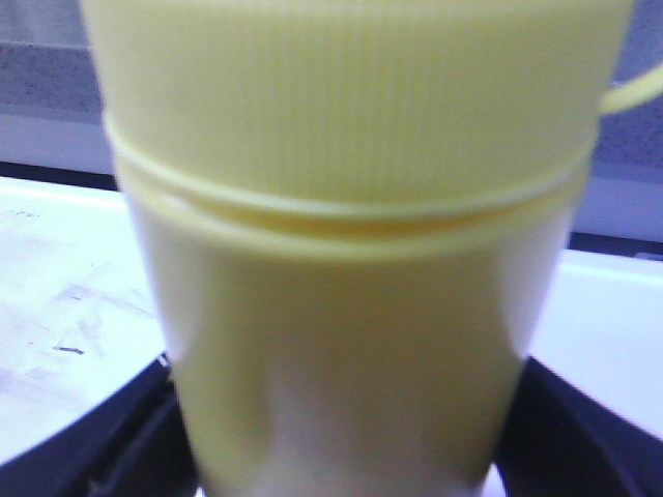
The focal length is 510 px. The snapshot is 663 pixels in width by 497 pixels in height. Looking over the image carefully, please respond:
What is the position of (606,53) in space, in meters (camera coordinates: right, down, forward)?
(0.055, -0.036, 0.102)

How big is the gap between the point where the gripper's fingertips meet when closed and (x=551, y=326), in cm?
16.0

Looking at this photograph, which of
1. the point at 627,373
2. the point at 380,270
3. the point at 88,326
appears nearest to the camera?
the point at 380,270

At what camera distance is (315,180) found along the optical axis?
70 millimetres

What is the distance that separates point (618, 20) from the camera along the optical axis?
11.3cm

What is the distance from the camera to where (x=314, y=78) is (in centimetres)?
6.3

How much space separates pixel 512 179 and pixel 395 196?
0.03 m

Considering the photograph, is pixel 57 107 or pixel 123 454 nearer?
pixel 123 454

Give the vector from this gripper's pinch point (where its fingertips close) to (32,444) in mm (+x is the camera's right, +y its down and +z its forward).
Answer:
(-111, 44, 72)

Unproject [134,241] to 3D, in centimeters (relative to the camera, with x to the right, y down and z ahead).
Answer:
(-11.2, 0.3, 29.6)

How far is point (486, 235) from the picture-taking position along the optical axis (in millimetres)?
87

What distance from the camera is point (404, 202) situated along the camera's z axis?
0.243 ft

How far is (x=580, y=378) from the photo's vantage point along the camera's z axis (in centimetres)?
21.5

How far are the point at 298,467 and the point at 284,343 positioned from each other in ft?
0.07

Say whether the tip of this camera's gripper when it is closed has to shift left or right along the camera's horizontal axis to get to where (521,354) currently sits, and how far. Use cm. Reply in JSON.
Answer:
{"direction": "right", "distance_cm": 3.3}

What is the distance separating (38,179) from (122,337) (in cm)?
19.2

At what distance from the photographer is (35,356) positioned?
22.4 cm

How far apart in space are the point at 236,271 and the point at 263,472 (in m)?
0.03

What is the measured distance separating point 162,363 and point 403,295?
2.27 inches

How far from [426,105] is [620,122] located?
21.6cm

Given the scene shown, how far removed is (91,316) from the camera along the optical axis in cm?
24.5

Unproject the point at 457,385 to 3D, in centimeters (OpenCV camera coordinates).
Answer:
(1.8, 2.1, 7.3)

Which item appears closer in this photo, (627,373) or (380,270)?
(380,270)

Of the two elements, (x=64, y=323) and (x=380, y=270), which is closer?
(x=380, y=270)

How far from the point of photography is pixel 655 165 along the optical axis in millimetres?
251

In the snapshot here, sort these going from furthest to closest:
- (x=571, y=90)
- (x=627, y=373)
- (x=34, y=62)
(x=34, y=62) → (x=627, y=373) → (x=571, y=90)

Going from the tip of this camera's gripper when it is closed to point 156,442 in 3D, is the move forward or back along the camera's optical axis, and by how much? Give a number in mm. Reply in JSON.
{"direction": "back", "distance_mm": 31}
